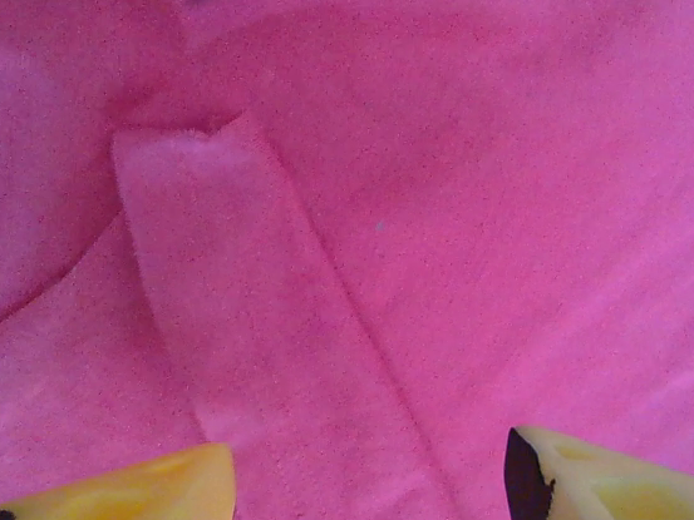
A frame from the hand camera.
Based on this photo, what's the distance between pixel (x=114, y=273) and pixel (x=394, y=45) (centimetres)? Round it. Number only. 8
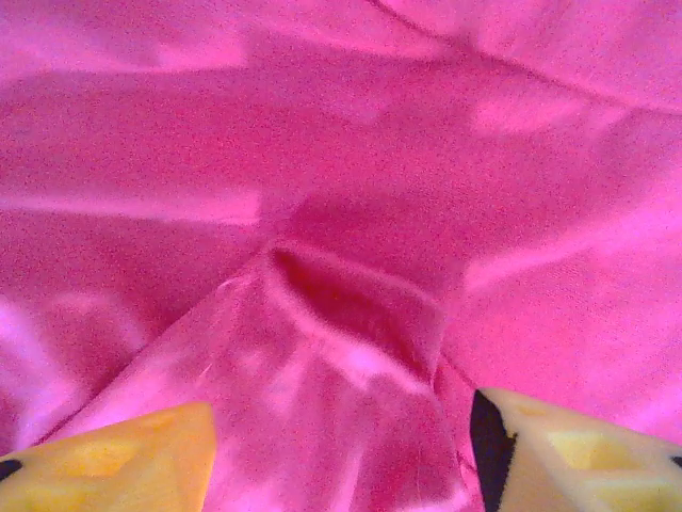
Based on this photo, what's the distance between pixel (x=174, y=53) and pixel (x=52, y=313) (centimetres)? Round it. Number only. 7
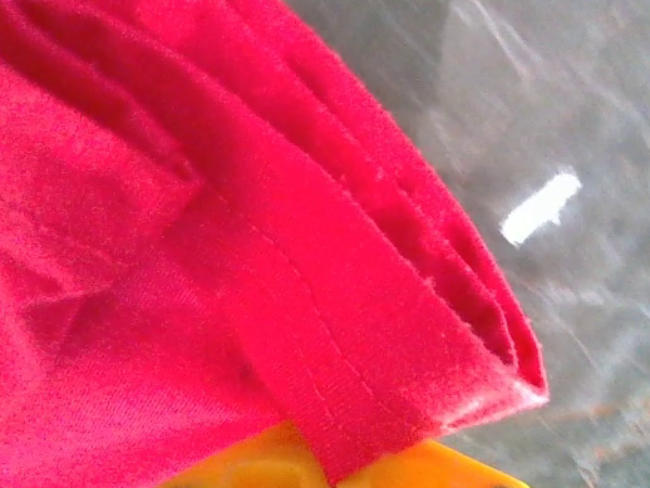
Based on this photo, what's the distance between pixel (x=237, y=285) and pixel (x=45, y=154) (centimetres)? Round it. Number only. 3
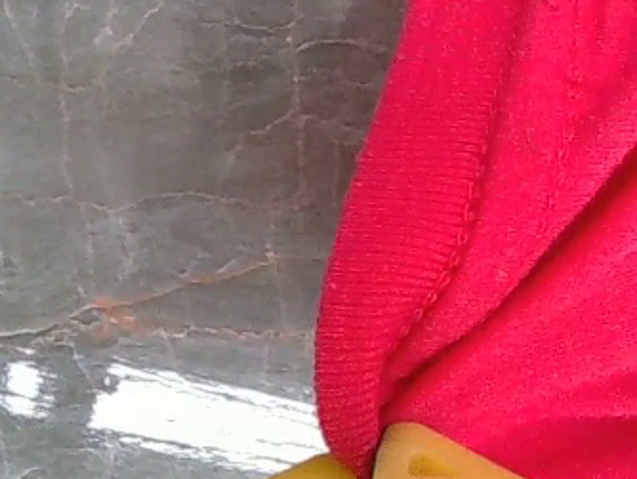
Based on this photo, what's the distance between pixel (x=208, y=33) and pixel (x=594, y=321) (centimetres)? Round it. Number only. 9
